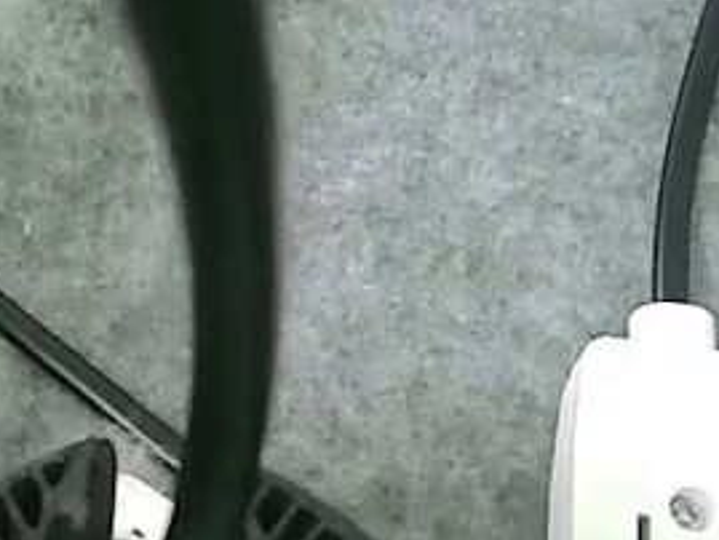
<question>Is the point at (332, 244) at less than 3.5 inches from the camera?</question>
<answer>No</answer>
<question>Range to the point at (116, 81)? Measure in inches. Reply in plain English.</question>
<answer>The point at (116, 81) is at a depth of 8.0 inches.</answer>
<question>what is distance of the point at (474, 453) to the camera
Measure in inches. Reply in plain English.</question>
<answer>Looking through the camera, the point at (474, 453) is about 7.2 inches away.</answer>
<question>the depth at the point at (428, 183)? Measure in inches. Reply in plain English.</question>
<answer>The depth of the point at (428, 183) is 7.8 inches.</answer>
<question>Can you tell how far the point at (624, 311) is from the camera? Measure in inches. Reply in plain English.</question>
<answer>Relative to the camera, the point at (624, 311) sits at a depth of 7.6 inches.</answer>
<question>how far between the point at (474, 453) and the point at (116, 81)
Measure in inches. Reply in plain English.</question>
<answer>Going straight from the point at (474, 453) to the point at (116, 81) covers 3.4 inches.</answer>
